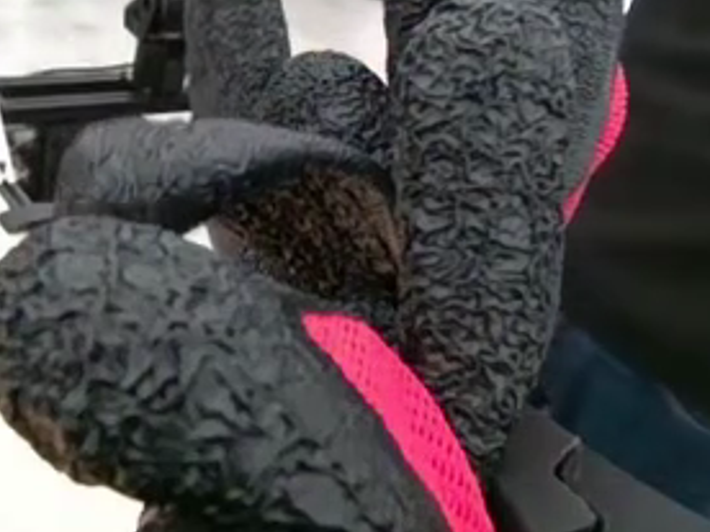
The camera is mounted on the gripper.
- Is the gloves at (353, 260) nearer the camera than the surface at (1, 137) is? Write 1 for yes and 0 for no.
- 1
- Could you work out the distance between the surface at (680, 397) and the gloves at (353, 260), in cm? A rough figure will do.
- Looks like 67 centimetres.
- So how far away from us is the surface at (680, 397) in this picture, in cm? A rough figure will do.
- The surface at (680, 397) sits about 70 centimetres away.
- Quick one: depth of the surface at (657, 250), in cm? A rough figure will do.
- The surface at (657, 250) sits about 66 centimetres away.
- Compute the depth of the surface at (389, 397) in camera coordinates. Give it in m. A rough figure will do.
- It's 0.07 metres away.
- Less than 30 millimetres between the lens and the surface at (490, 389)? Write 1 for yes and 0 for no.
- 0
